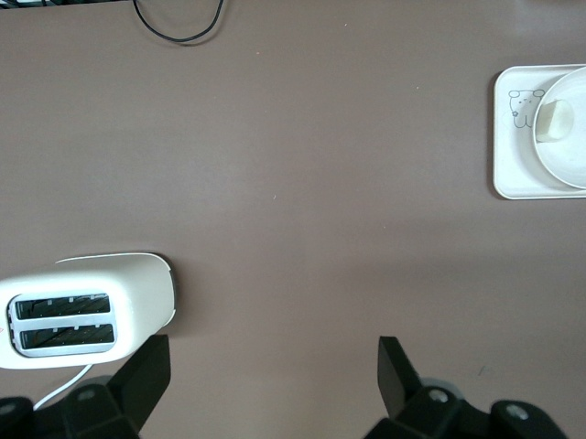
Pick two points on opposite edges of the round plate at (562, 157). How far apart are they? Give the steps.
Actual span ≈ 16.1 cm
Edge pixels: (558, 80), (558, 178)
Span in the image = 178 - 80 = 98 px
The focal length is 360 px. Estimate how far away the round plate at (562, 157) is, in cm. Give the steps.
Distance = focal length * actual span / span in the image = 360 * 16.1 / 98 = 59.1 cm
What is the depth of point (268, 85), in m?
0.598
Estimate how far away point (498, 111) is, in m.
0.595
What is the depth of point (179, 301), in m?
0.627
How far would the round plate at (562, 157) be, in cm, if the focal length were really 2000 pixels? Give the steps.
Distance = focal length * actual span / span in the image = 2000 * 16.1 / 98 = 328.6 cm
